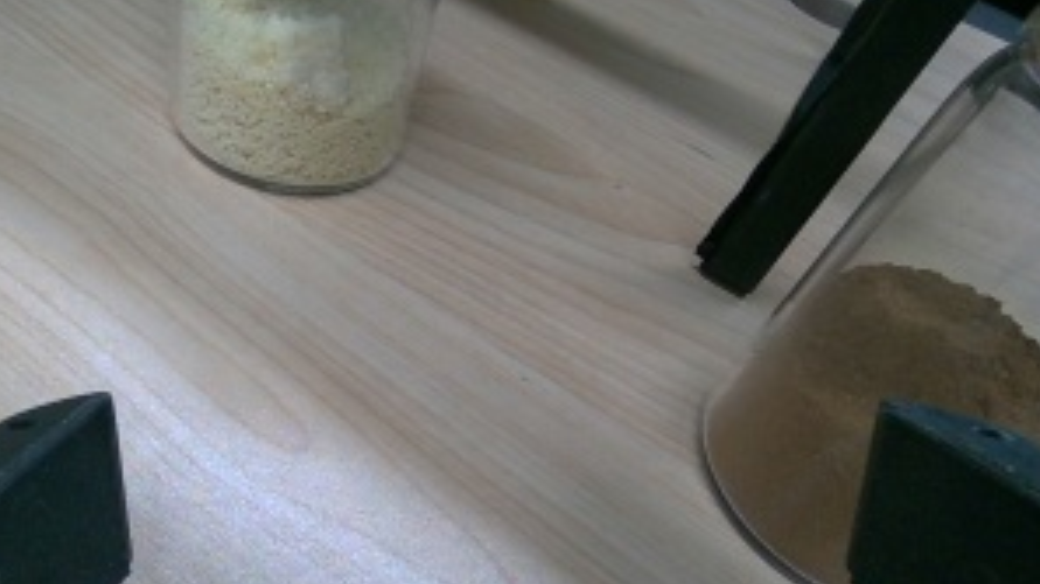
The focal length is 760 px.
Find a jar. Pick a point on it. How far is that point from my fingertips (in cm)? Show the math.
Where the fingertips would meet: pixel (478, 425), depth ≈ 11.2 cm
Jar: pixel (299, 19), depth ≈ 15.1 cm
Forward = object depth − fingertip depth = 15.1 − 11.2 = 3.9 cm
Right of the fingertips ≈ -3.3 cm
Down from the fingertips ≈ -7.8 cm
Total distance = √(forward² + right² + down²) = √(3.9² + (-3.3)² + (-7.8)²) = 9.3 cm
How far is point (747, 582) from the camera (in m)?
0.137
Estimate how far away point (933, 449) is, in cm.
7.6
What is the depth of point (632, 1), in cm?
31.2
